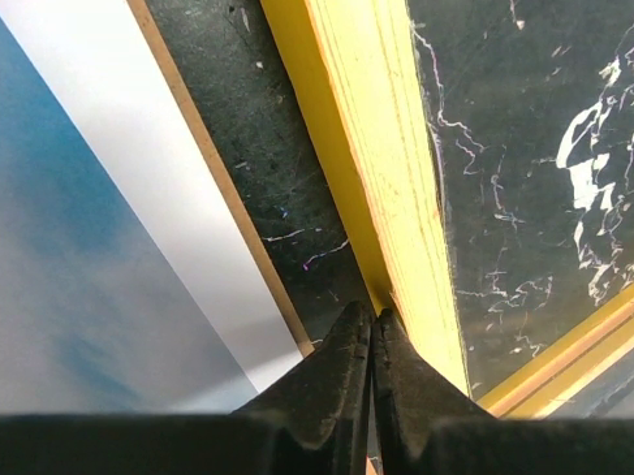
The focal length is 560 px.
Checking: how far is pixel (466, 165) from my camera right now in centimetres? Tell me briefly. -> Along the camera's viewing axis, pixel (466, 165) is 14 centimeters out.
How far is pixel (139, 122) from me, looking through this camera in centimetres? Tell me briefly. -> The distance from the camera to pixel (139, 122) is 9 centimeters.
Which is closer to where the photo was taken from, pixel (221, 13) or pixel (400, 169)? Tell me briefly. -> Depth-wise, of pixel (221, 13) and pixel (400, 169), the nearer is pixel (221, 13).
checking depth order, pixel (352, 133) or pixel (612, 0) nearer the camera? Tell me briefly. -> Of the two, pixel (352, 133) and pixel (612, 0), the one nearest the camera is pixel (352, 133).
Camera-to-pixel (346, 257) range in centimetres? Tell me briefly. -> Pixel (346, 257) is at a depth of 14 centimeters.
